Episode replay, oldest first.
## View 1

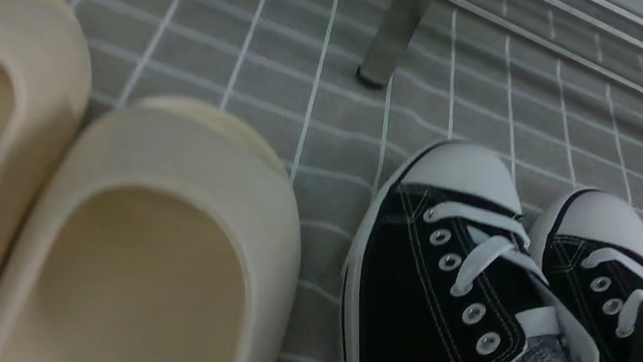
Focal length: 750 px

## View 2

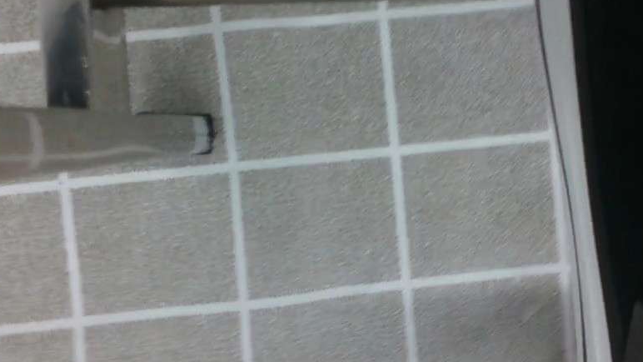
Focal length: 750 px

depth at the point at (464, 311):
235 mm
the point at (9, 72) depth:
233 mm
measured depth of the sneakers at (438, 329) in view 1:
286 mm
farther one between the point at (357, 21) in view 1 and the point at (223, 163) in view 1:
The point at (357, 21) in view 1
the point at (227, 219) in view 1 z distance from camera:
256 mm
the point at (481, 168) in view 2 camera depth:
232 mm
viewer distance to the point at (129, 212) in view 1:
302 mm
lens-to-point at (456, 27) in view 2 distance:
229 mm
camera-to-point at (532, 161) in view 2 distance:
231 mm
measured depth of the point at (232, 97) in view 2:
233 mm
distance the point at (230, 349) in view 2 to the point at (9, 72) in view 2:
106 mm
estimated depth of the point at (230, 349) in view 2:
237 mm
